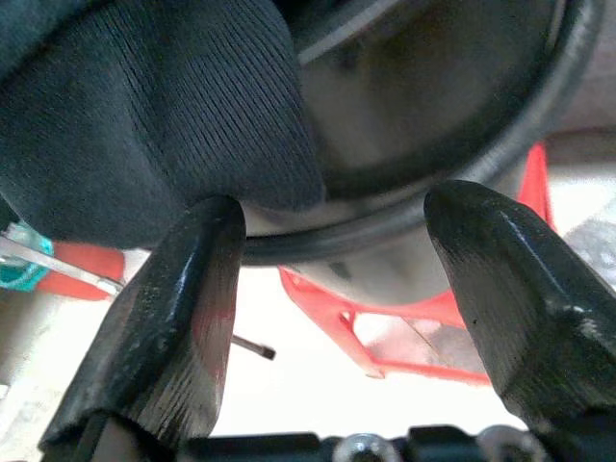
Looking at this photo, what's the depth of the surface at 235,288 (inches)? 3 in.
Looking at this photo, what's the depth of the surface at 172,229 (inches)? 3 in.
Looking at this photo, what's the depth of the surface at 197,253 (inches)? 3 in.
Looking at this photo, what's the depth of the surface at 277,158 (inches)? 3 in.
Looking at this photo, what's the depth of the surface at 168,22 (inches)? 3 in.
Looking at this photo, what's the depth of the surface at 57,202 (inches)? 4 in.
